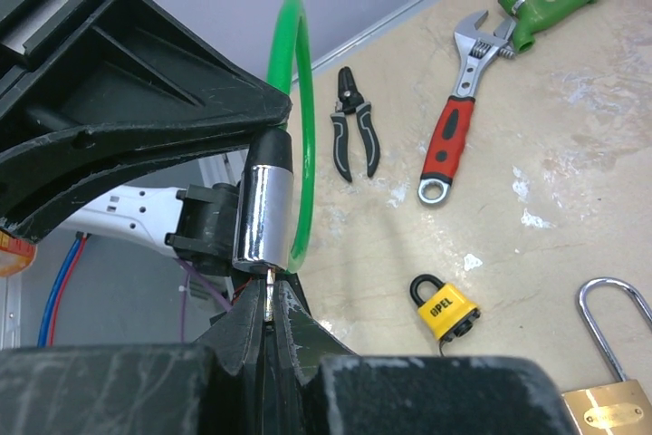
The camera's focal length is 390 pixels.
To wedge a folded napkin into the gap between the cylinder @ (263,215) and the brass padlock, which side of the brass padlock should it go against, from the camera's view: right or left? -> Left.
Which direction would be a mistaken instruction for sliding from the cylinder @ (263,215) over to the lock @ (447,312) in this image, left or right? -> Left.
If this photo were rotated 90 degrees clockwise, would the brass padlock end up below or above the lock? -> Below.
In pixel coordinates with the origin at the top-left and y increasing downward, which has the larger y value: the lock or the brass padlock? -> The brass padlock.
